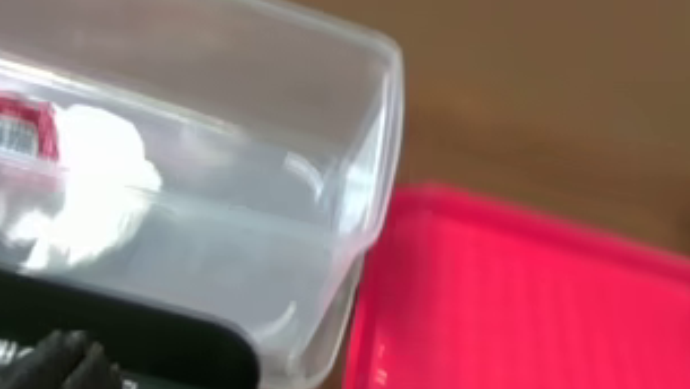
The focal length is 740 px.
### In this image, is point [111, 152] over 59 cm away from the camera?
No.

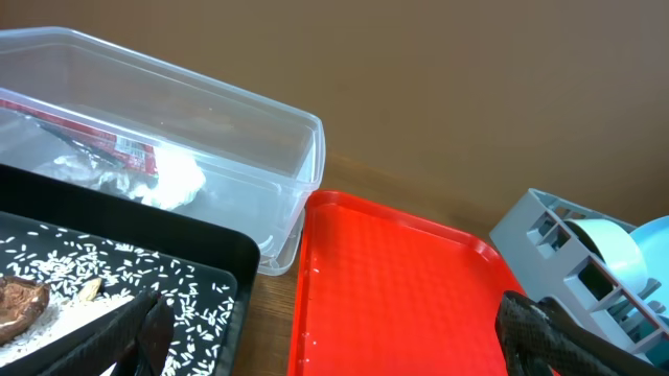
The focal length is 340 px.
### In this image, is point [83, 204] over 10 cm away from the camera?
Yes.

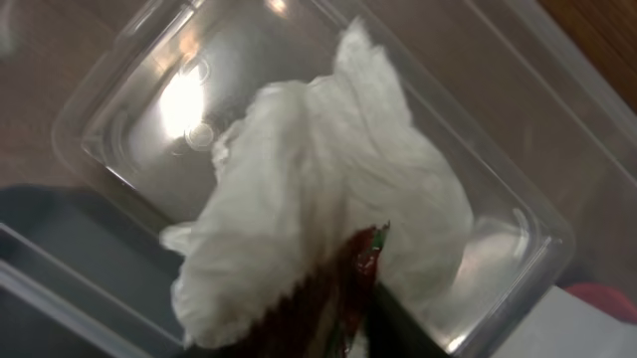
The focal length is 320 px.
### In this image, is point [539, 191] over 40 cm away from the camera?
No.

